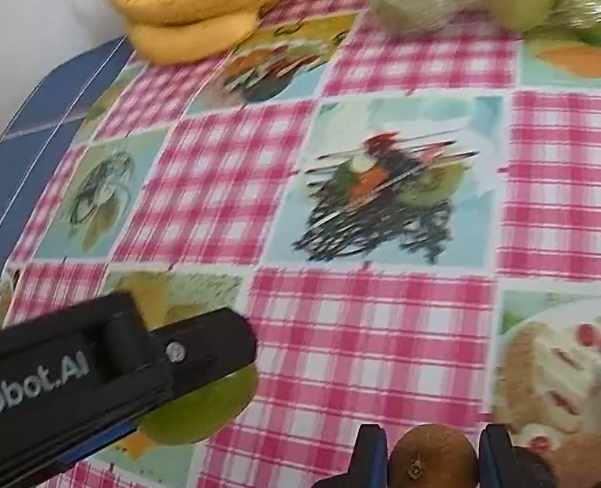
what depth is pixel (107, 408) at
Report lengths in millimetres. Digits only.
72
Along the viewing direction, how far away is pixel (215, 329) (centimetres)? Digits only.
14.0
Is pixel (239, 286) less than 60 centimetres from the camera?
Yes.
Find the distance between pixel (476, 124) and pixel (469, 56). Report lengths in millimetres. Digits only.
67
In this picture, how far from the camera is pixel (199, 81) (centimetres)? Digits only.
40.1
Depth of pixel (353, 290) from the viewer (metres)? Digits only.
0.225
